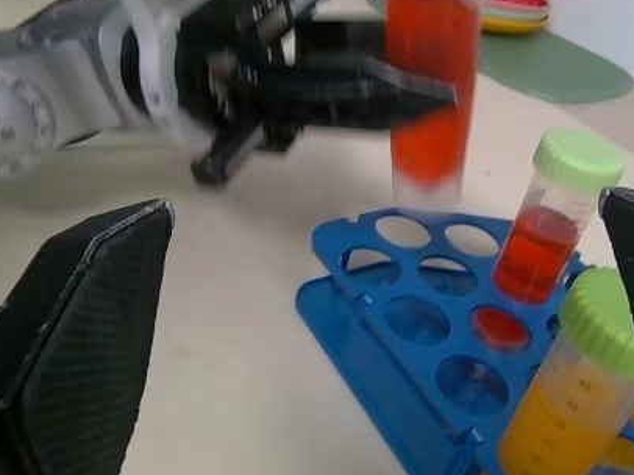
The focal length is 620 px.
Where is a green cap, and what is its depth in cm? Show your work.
Location: (595, 317)
Endpoints: (583, 272), (610, 371)
Apparent span = √((610 − 583)² + (371 − 272)²) = 103 px
Physical span ≈ 2.7 cm
Distance from the camera = focal length × physical span / apparent span = 620 × 2.7 / 103 = 16.3 cm
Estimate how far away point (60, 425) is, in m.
0.062
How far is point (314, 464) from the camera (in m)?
0.242
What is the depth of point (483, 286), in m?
0.283
